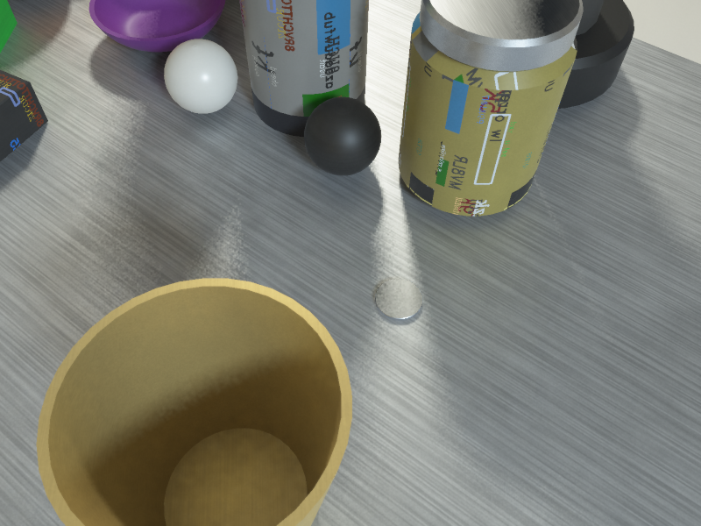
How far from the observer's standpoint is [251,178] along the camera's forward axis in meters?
0.348

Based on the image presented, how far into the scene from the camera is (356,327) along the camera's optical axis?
296 mm

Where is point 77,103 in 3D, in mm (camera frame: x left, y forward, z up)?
(158, 380, 92)

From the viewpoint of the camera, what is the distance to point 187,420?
247 mm

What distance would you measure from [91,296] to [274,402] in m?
0.115

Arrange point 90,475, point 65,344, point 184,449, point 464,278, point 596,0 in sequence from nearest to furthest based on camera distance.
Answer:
point 90,475
point 184,449
point 65,344
point 464,278
point 596,0

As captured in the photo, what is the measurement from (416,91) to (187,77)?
0.426 feet

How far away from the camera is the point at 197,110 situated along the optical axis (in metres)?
0.362

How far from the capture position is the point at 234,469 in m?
0.253

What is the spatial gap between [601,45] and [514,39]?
14.0cm

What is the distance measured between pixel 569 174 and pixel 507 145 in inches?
3.14

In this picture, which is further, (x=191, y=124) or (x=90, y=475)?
(x=191, y=124)

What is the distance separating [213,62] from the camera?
34.8 cm

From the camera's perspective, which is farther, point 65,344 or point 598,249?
point 598,249

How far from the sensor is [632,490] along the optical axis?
0.255 meters

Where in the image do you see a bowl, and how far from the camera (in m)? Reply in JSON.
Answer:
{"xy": [155, 21], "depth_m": 0.421}

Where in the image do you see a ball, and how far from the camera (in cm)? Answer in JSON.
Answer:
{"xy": [343, 136], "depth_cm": 31.9}

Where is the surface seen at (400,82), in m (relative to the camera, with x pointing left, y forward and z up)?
(-0.030, 0.395, 0.108)

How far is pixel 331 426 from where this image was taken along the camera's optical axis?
0.197 metres
